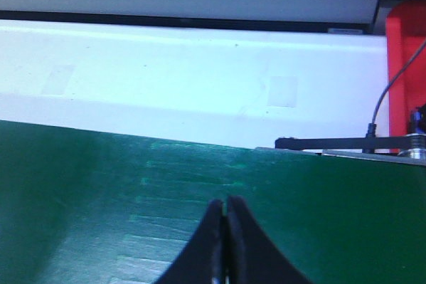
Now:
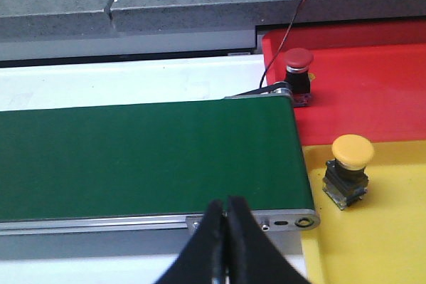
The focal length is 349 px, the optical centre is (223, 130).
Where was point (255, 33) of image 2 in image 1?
[377, 5]
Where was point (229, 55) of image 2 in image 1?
[330, 31]
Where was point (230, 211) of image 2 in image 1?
on the gripper
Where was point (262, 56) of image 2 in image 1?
[382, 42]
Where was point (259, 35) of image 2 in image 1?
[382, 9]
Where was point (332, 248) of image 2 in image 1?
out of view
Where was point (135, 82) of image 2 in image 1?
[197, 64]
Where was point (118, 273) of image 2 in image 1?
out of view
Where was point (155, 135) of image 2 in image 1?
hidden
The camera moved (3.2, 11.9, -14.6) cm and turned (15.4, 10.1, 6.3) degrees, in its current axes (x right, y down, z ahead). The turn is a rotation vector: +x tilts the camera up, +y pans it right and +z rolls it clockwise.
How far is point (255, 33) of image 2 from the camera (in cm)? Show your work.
Match in image 1: (377, 5)
Lens distortion: small
With the camera's turn undone = (377, 5) rotated by (-15.4, -10.1, -6.3) degrees = (293, 97)
Parallax in y = 97 - 33 = 64 px
Pixels from centre = 97 - 130 = -33 px
Depth = (focal length * move down - pixels from centre * move ahead) / parallax = (349 * 11.9 - (-33) * (-14.6)) / 64 = (4153.1 - 481.8) / 64 = 3671.3 / 64 = 57.4 cm
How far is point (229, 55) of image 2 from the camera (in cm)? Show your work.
Match in image 1: (330, 31)
Lens distortion: small
With the camera's turn undone = (330, 31) rotated by (-15.4, -10.1, -6.3) degrees = (257, 122)
Parallax in y = 122 - 55 = 67 px
Pixels from centre = 122 - 130 = -8 px
Depth = (focal length * move down - pixels from centre * move ahead) / parallax = (349 * 11.9 - (-8) * (-14.6)) / 67 = (4153.1 - 116.8) / 67 = 4036.3 / 67 = 60.2 cm
